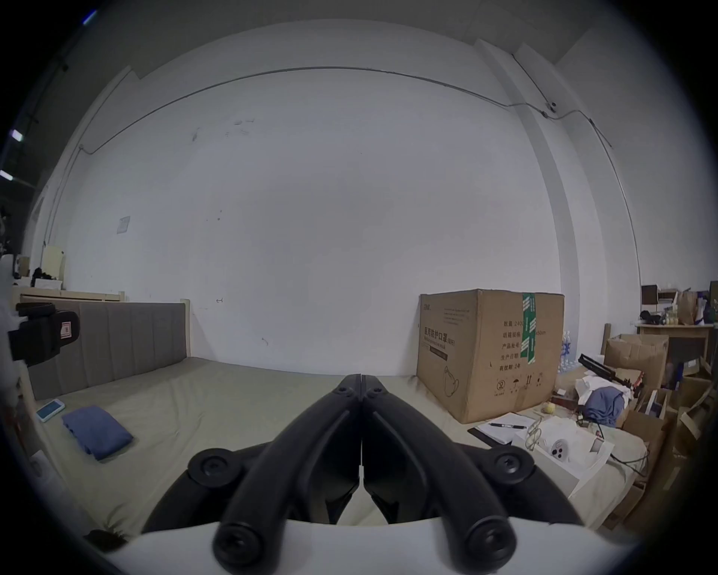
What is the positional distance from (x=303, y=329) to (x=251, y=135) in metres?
1.540

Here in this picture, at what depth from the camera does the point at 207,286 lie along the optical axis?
1.167 metres

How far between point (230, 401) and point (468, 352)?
921mm

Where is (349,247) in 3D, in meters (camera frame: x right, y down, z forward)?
(-0.054, -0.239, 1.245)

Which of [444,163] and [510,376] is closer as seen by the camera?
[510,376]

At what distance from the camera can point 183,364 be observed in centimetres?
92.1

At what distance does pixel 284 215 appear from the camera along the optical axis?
1.232 meters

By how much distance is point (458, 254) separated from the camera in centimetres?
129.3

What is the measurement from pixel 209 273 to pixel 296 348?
758mm

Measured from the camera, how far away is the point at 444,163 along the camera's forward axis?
1341mm

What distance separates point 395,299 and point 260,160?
1349 millimetres

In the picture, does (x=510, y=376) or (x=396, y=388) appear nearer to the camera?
(x=510, y=376)

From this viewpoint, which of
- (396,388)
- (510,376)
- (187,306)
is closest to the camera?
(510,376)

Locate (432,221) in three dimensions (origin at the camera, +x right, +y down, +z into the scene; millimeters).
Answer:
(484, -437, 1296)

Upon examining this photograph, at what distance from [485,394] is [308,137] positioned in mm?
1832

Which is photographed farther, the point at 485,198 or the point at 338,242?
the point at 485,198

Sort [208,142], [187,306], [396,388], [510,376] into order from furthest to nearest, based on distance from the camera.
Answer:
[208,142], [187,306], [396,388], [510,376]

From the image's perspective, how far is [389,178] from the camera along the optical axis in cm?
129.7

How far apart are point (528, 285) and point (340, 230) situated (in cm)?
149.2

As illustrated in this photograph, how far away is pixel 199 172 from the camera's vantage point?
1.212 metres

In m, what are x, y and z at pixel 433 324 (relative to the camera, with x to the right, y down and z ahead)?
(0.379, 0.185, 1.028)

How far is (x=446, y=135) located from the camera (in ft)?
4.490

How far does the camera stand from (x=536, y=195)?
4.661 ft
